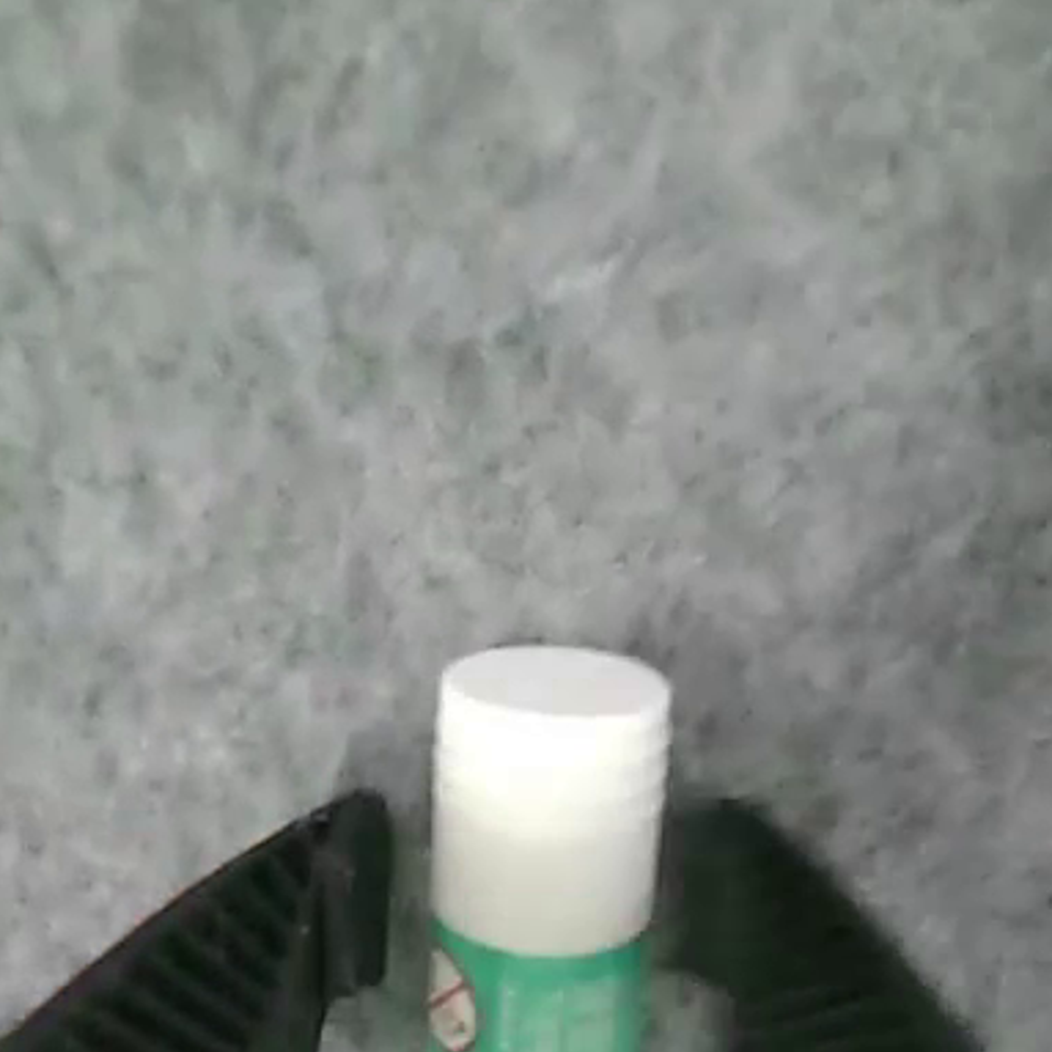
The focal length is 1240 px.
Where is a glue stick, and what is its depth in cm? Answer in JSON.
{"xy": [553, 737], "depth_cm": 10.1}
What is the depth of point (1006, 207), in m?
0.109
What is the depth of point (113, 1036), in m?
0.093
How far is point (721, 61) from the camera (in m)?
0.103
